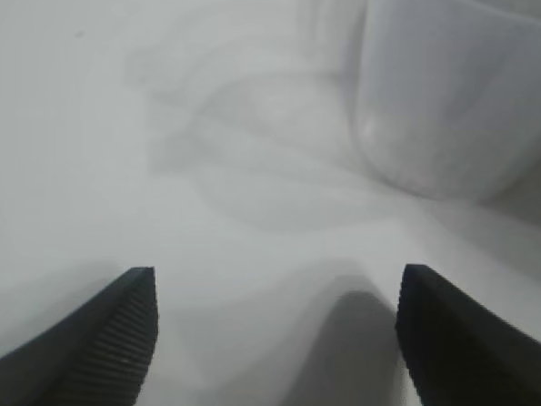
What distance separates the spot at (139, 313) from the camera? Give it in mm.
111mm
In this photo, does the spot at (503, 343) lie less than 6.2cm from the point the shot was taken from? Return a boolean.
false
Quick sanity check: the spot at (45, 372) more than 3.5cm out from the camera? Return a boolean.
true
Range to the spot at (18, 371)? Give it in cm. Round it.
8cm
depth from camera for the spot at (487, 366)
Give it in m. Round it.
0.08m
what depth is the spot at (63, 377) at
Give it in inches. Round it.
3in
